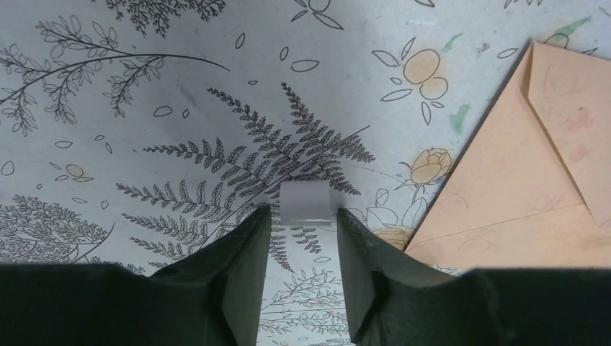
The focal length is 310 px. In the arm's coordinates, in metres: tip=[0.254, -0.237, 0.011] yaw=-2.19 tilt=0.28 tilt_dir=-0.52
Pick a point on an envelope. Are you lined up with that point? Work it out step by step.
Envelope: pixel (520, 213)
Spot straight below the gripper: (302, 215)
Error right in the image ≈ 0.101 m
Error up in the image ≈ 0.007 m
Image right, in the arm's axes = (cos(yaw), sin(yaw)) = (cos(-2.19), sin(-2.19)) = (-0.580, -0.814)
Image up, in the arm's axes = (-sin(yaw), cos(yaw)) = (0.814, -0.580)
Move = error right × image right + error up × image up = 0.101 × (-0.580, -0.814) + 0.007 × (0.814, -0.580) = (-0.053, -0.086) m
New position = tip + move = (0.254, -0.237) + (-0.053, -0.086) = (0.201, -0.323) m
Distance to move = √((-0.053)² + (-0.086)²) = 0.101 m
Lined up (within 0.02 m)? 0.101 ≥ 0.02, so no
